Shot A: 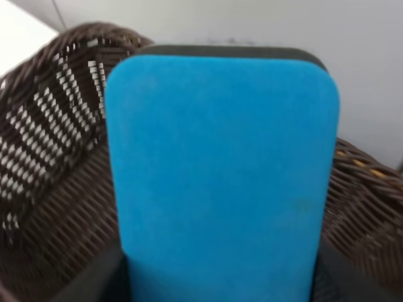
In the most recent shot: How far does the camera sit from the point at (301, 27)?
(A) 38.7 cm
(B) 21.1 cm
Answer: (A) 38.7 cm
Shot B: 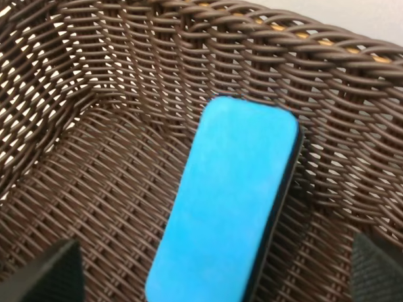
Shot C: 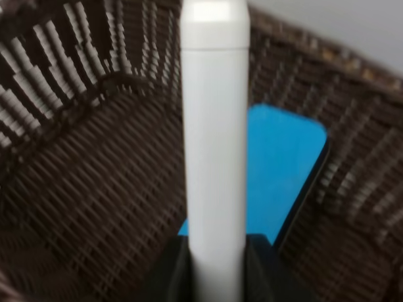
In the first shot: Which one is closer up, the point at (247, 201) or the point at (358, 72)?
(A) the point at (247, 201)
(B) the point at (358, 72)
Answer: (A) the point at (247, 201)
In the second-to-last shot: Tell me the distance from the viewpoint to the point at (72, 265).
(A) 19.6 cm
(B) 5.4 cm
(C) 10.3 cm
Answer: (C) 10.3 cm
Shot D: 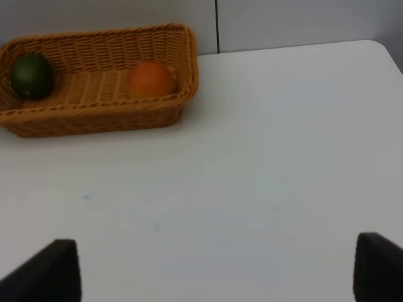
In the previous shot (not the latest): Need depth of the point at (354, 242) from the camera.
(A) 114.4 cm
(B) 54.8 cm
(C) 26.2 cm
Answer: (C) 26.2 cm
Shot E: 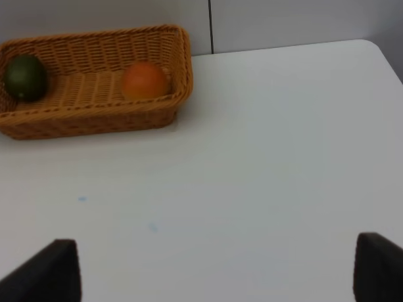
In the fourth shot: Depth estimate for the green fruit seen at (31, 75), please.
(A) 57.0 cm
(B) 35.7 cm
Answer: (A) 57.0 cm
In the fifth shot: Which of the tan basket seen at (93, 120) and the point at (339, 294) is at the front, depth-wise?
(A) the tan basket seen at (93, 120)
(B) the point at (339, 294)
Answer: (B) the point at (339, 294)
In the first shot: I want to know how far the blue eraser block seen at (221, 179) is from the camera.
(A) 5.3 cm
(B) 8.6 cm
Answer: (B) 8.6 cm
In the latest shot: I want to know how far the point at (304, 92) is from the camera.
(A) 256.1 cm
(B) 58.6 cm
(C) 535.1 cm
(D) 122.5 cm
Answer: (B) 58.6 cm
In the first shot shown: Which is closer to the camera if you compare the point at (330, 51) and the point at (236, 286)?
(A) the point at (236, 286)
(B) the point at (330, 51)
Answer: (A) the point at (236, 286)
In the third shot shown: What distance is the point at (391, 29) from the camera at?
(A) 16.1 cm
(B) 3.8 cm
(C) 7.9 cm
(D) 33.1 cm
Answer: (D) 33.1 cm
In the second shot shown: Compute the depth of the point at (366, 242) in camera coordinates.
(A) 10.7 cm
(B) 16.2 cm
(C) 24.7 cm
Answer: (A) 10.7 cm
